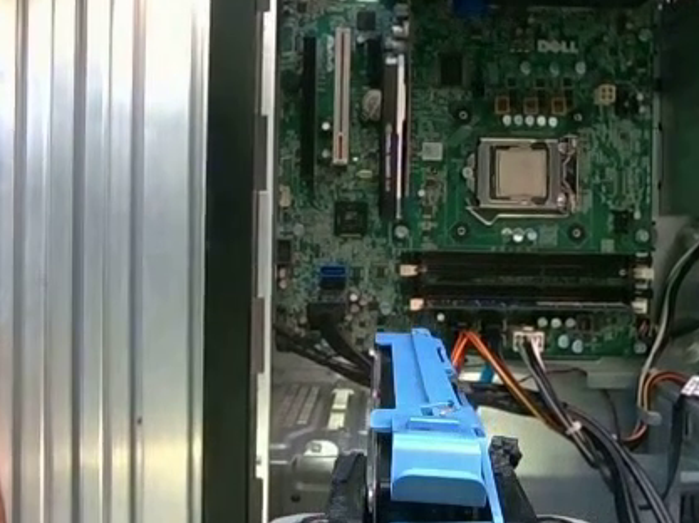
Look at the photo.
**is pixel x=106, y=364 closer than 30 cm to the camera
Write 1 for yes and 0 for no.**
0

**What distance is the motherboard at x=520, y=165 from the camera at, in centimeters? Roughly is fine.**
42 cm

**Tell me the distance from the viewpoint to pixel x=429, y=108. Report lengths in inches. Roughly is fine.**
17 in

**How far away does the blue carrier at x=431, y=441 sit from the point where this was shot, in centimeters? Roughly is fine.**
13 cm

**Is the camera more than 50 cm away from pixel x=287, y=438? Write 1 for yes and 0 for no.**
0

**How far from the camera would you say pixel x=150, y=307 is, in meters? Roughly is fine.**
0.45 m

